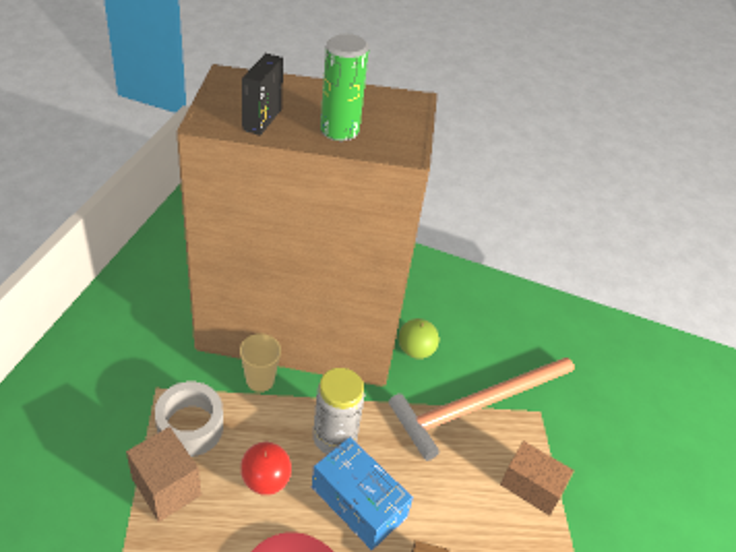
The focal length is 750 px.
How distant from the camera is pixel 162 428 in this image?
1142 mm

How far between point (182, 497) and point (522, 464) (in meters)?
0.500

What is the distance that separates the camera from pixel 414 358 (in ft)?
4.442

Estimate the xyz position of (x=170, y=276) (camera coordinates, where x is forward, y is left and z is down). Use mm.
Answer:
(1418, 382, 1)

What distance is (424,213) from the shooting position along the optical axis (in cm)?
289.6

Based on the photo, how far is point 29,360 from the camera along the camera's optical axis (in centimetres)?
125.0

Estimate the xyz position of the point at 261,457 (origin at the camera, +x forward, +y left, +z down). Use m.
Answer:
(1.109, 0.157, 0.264)

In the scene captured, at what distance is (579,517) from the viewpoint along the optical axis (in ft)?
3.912

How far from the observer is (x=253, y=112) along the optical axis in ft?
3.135

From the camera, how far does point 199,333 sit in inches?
50.12

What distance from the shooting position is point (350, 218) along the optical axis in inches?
40.88

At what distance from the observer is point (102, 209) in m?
1.333

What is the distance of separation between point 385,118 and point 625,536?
2.283 feet

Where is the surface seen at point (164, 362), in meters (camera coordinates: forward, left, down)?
(1.282, 0.353, 0.151)
